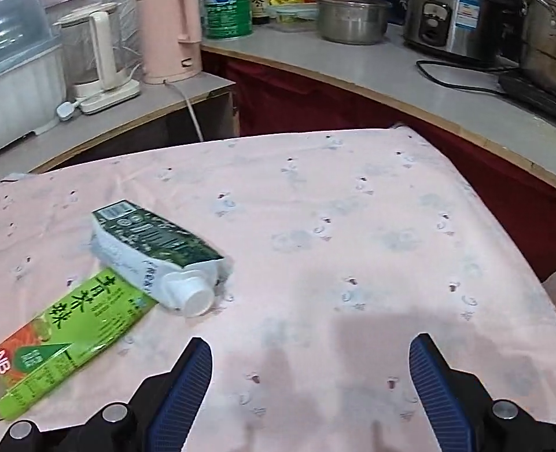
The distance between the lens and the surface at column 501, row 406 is 6.6 centimetres.
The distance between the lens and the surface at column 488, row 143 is 41.0 centimetres.
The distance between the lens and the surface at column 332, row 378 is 22.0 centimetres.
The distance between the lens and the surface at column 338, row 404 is 20.6 centimetres.
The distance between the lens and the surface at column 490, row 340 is 22.7 centimetres.
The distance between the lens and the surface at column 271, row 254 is 30.8 centimetres.
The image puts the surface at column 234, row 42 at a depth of 78.4 centimetres.
